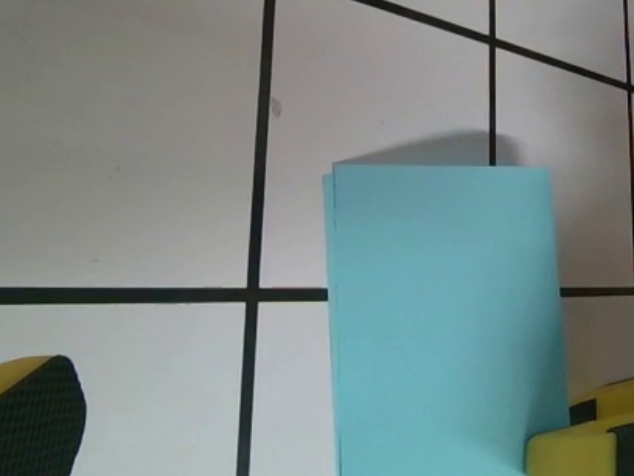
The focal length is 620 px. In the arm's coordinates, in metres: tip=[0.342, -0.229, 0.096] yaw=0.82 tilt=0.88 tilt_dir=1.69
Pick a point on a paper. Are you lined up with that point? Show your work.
Paper: at (445, 305)
Spot straight below the gripper: (173, 336)
Gap right in the picture: about 0.095 m
Gap up in the picture: about 0.005 m
Picture right, in the arm's axes = (cos(yaw), sin(yaw)) = (cos(0.82), sin(0.82)) = (0.682, 0.731)
Picture up, in the arm's axes = (-sin(yaw), cos(yaw)) = (-0.731, 0.682)
Move = gap right * picture right + gap up * picture up = 0.095 * (0.682, 0.731) + 0.005 * (-0.731, 0.682) = (0.061, 0.073) m
Goal = tip + move = (0.342, -0.229) + (0.061, 0.073) = (0.403, -0.156) m
Distance to move = sqrt(0.061^2 + 0.073^2) = 0.095 m
Lined up (within 0.02 m)? 0.095 >= 0.02, so no
